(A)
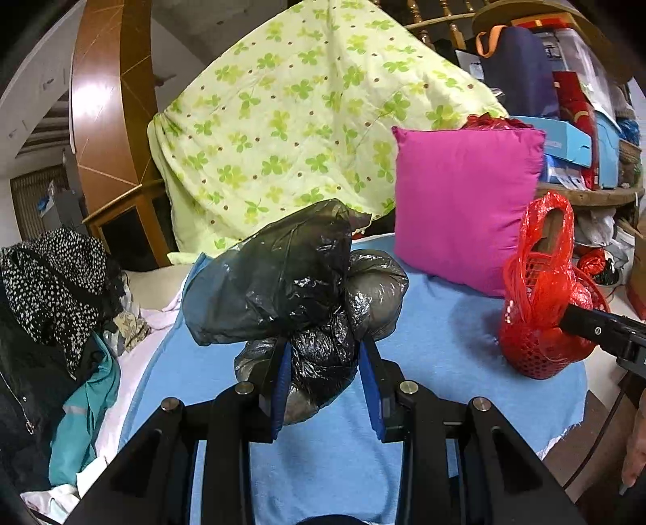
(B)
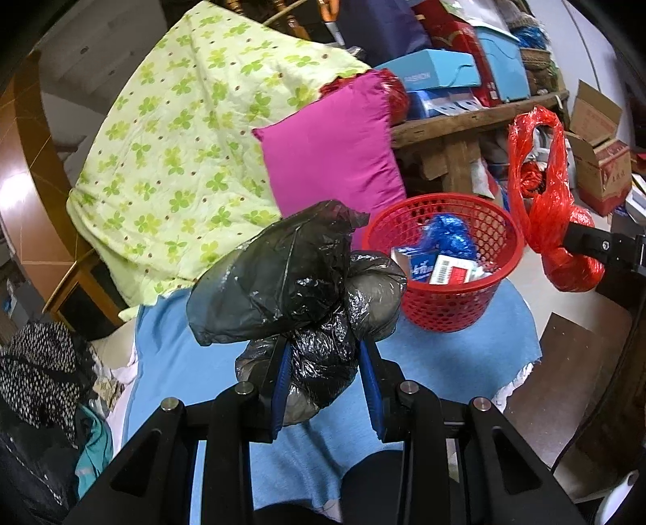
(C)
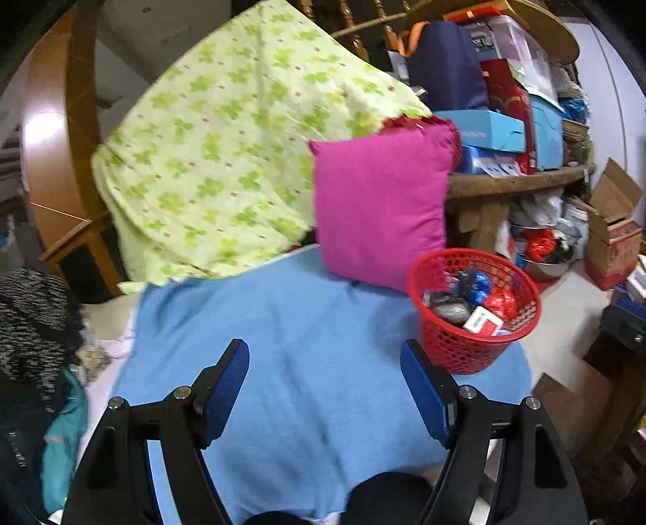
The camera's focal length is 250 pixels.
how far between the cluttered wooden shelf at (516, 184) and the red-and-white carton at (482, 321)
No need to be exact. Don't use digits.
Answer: Fifty-five centimetres
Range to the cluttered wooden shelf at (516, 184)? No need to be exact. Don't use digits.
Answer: Fifty-four centimetres
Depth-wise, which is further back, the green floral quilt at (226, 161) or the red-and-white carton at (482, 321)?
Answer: The green floral quilt
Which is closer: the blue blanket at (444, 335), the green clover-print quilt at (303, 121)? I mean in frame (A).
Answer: The blue blanket
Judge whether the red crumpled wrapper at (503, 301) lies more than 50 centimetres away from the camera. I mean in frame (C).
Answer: No
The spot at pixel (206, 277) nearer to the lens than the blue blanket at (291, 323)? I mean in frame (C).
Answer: No
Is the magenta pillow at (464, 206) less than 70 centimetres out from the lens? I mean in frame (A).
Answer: Yes
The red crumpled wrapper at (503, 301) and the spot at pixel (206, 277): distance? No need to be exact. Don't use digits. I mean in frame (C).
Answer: Ninety-seven centimetres
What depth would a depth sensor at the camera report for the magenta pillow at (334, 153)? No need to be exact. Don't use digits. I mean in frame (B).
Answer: Forty-two centimetres
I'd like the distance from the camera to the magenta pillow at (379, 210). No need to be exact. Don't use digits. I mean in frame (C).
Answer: Forty-nine centimetres
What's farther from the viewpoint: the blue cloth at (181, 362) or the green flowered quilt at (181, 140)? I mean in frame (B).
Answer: The green flowered quilt
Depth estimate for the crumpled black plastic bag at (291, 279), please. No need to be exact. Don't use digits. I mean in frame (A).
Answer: Ten centimetres
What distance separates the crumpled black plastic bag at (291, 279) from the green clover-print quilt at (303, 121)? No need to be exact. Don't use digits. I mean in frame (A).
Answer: One hundred ten centimetres
